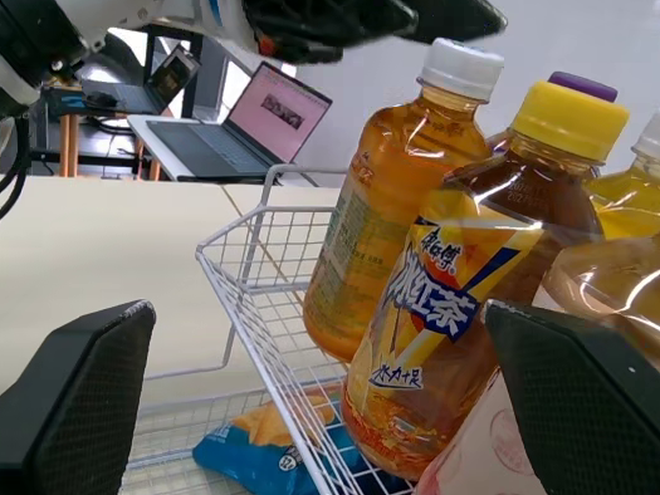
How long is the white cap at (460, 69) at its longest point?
roughly 0.031m
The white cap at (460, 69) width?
roughly 0.018m
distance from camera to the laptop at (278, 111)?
roughly 1.278m
